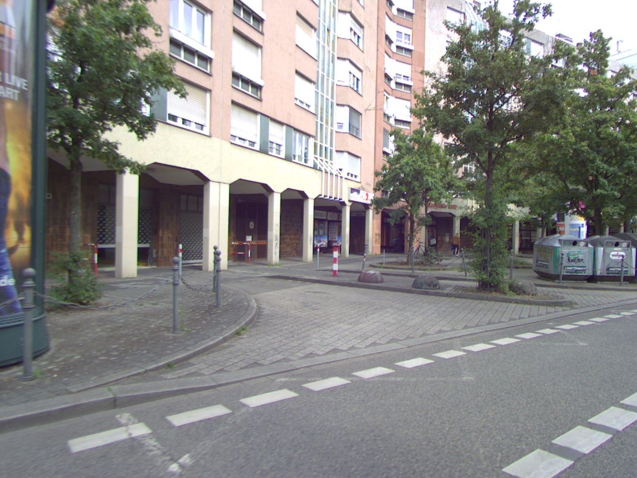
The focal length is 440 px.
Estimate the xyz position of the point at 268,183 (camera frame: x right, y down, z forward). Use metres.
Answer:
(-2.15, -2.29, 19.04)

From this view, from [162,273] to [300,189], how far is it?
8859 millimetres

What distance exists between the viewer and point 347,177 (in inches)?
1032

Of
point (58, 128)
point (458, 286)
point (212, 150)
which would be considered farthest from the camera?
point (212, 150)

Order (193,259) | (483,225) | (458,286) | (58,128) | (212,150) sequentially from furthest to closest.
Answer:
(193,259) > (212,150) > (458,286) > (483,225) > (58,128)

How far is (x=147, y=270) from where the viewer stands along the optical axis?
15.7m

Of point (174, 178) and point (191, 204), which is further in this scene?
point (191, 204)

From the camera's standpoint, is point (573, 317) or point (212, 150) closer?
point (573, 317)

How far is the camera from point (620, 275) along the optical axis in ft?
49.7

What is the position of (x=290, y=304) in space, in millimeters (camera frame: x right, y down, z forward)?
(-606, 1359, 9588)

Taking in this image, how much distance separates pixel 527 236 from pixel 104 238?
133ft

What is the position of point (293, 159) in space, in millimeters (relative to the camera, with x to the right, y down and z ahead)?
(-1199, -3688, 21140)

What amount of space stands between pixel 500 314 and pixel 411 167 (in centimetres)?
993

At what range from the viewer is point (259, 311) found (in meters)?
8.62

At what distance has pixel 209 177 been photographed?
52.1 feet

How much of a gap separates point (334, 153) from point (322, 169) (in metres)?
2.85

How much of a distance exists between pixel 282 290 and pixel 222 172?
6.68m

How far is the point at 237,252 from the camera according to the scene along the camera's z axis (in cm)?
2086

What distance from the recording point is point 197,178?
16.0 metres

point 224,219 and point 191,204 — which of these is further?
point 191,204

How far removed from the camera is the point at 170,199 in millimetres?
17519

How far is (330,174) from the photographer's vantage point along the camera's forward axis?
2404cm

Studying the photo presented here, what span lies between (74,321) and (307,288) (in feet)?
20.3
